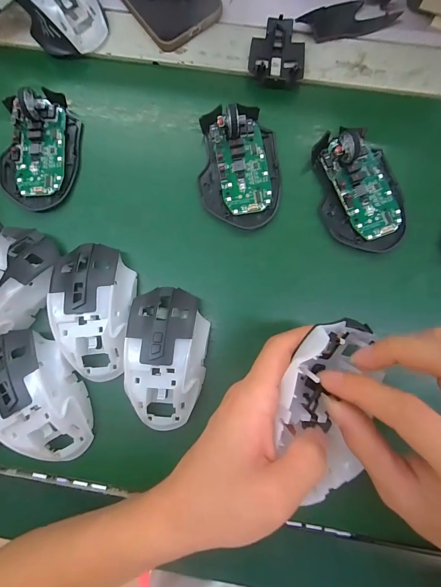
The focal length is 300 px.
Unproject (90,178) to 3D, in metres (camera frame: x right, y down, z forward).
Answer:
(-0.124, -0.110, 0.289)

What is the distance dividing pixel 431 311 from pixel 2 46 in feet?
1.64

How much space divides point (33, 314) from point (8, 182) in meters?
0.13

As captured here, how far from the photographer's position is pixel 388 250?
0.27 m

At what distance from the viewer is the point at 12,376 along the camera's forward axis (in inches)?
9.16

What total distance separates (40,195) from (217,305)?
0.19 m

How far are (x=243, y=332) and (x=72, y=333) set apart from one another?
0.475 ft

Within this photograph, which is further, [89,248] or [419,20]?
[419,20]

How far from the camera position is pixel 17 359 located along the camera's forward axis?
0.784 feet

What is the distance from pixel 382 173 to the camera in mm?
276

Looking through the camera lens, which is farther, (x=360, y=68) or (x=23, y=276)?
(x=360, y=68)

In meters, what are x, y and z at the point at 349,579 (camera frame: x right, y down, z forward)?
(0.116, 0.258, 0.273)

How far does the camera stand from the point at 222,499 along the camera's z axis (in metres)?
0.15

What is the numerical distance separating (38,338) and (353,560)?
1.129 feet

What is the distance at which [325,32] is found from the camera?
29.6 cm

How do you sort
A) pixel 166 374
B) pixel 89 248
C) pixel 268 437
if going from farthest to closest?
pixel 89 248 → pixel 166 374 → pixel 268 437

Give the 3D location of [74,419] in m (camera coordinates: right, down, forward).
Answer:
(-0.117, 0.102, 0.245)

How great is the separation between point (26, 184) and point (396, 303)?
14.07 inches

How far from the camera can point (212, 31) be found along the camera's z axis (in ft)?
1.00

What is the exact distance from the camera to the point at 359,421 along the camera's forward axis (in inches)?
6.82

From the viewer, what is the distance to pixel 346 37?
30.1 centimetres

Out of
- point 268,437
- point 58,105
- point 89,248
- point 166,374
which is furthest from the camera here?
point 58,105
